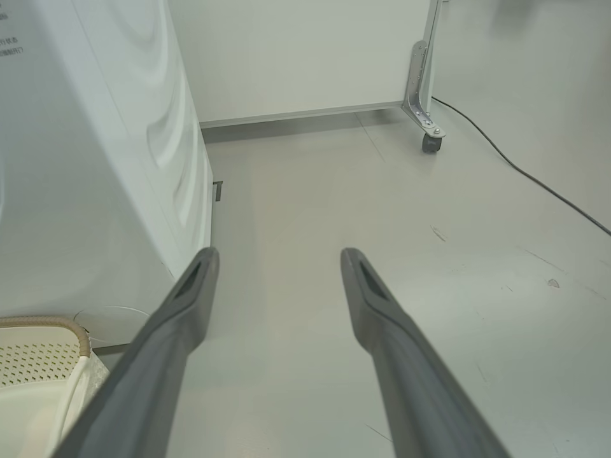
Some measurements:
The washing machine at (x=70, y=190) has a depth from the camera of 9.9 inches.
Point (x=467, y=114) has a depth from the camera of 41.0 inches.
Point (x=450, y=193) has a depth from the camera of 29.5 inches.
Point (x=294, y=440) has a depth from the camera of 14.8 inches.
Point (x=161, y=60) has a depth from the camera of 18.1 inches.
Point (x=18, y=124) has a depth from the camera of 8.2 inches.
